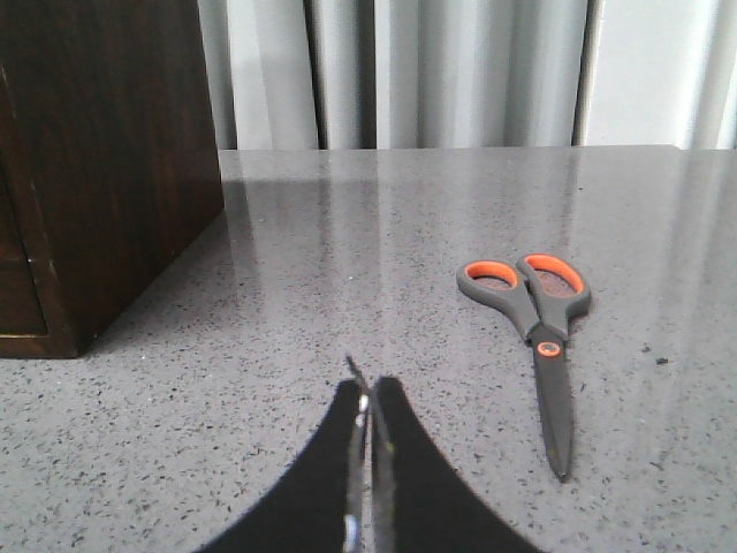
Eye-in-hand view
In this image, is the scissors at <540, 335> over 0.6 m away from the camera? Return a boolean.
False
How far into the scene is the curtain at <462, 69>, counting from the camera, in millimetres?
703 mm
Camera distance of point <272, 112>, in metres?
0.730 m
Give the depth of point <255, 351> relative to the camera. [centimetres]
30.1 cm
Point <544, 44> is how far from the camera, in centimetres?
68.9 cm
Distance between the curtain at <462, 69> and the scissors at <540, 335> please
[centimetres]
49.5 cm
